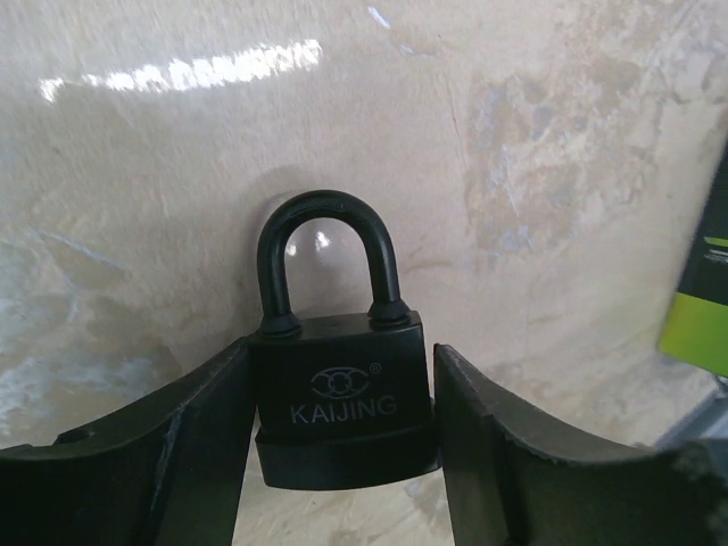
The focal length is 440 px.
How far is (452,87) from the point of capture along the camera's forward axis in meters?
0.166

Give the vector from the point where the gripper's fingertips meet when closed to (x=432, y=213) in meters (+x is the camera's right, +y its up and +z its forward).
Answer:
(0.033, 0.050, 0.029)

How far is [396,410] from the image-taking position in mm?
127

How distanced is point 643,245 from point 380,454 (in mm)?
224

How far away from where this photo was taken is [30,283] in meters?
0.115

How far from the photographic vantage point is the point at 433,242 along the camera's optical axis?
0.594 feet

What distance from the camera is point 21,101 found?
0.105 meters

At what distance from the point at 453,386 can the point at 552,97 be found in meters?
0.150

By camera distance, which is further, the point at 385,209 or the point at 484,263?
the point at 484,263

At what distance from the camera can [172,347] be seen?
5.46 inches

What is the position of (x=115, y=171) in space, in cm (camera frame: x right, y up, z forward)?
(-6.9, 2.8, 11.8)

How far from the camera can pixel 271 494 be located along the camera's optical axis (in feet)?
0.568

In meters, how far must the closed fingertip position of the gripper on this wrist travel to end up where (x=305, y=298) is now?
0.025

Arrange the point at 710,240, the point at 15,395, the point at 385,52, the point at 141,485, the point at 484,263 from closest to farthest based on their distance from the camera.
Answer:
the point at 141,485 < the point at 15,395 < the point at 385,52 < the point at 484,263 < the point at 710,240

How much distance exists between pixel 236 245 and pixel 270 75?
5.2 cm

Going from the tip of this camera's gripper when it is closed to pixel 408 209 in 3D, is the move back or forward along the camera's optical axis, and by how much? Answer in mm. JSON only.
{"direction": "forward", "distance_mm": 22}

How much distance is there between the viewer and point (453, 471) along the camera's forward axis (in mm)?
105

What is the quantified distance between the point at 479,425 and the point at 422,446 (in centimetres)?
5.0

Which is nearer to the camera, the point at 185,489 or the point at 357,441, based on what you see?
the point at 185,489

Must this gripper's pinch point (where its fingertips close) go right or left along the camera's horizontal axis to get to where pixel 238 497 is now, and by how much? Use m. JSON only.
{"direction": "left", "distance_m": 0.026}

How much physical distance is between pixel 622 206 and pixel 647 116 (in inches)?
1.89

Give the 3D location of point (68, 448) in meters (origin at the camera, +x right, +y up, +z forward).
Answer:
(-0.043, -0.025, 0.062)

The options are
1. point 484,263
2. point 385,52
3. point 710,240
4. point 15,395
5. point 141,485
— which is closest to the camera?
point 141,485

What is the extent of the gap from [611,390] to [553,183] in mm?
164

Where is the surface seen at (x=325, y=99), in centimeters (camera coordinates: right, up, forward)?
(-1.5, 5.7, 14.2)

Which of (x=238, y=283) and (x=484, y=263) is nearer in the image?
(x=238, y=283)

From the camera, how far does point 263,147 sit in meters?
0.137
